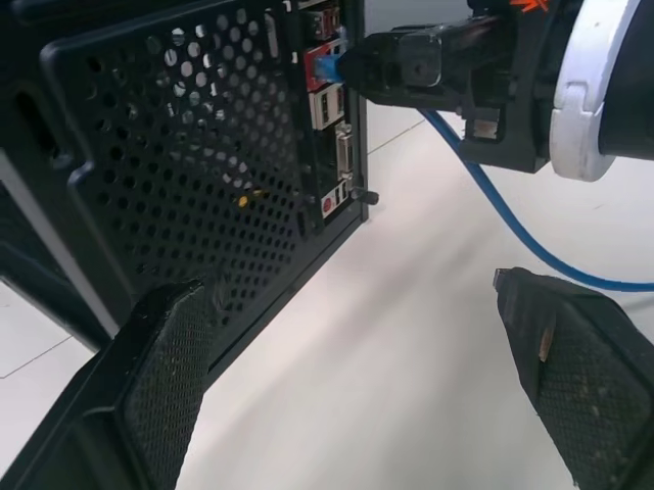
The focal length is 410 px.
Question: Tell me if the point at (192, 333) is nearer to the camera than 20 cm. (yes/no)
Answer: yes

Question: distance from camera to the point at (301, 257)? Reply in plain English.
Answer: It's about 25.1 cm away.

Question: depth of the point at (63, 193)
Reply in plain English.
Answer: Somewhere near 11.9 cm.

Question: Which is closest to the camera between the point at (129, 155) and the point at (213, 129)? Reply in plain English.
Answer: The point at (129, 155), it seems.

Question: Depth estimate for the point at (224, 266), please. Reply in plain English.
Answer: 19.2 cm or so.

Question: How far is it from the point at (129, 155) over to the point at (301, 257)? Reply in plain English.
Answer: Somewhere around 13.3 cm.

